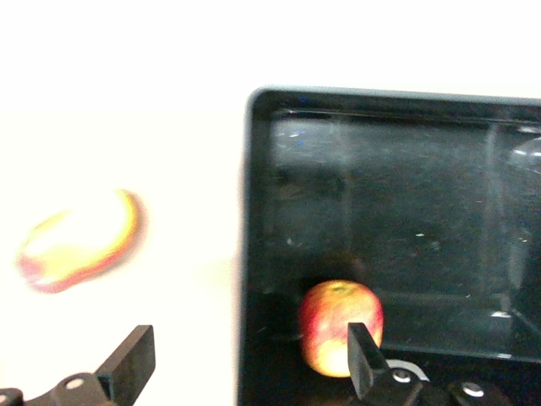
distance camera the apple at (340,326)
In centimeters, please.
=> Around 26.1 cm
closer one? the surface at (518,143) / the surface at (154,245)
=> The surface at (518,143)
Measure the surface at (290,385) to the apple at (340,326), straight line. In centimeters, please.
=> Around 7.3 cm
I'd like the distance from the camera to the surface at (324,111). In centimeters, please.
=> Around 27.7 cm
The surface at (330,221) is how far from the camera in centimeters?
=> Around 30.4 cm
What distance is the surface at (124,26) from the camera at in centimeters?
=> Around 27.6 cm
